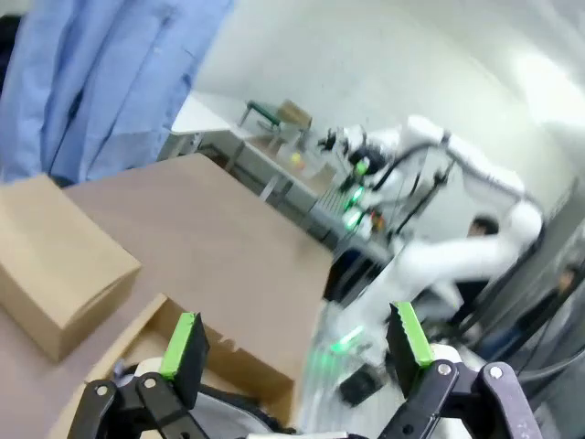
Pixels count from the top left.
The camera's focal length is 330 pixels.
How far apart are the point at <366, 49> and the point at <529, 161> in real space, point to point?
2.23 meters
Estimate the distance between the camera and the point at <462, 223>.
3.26 meters
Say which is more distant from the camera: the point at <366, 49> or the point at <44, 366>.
the point at <366, 49>
